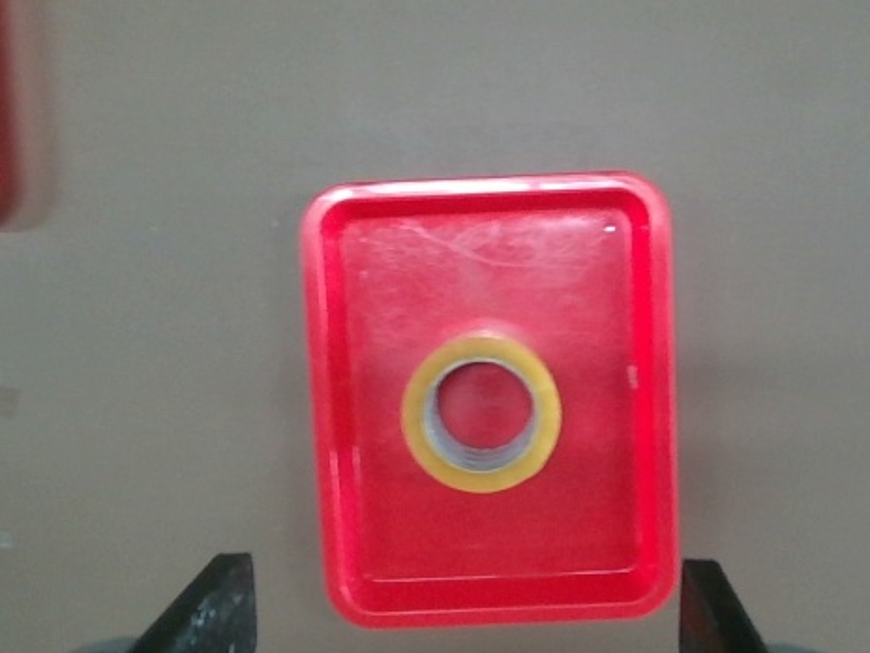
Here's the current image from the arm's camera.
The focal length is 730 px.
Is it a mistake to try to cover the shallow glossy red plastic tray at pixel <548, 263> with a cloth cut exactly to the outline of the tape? yes
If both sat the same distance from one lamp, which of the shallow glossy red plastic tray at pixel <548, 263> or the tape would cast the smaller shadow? the tape
